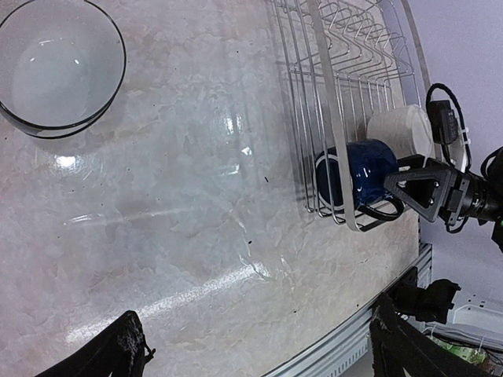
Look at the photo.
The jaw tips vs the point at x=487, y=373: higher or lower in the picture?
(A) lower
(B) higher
B
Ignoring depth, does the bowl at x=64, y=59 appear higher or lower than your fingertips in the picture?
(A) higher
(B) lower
A
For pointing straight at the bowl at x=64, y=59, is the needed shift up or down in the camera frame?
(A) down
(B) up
B
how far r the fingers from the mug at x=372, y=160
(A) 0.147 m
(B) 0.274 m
B
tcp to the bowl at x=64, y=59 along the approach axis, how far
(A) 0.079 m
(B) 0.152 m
B
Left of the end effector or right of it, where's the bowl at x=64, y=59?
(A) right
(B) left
B
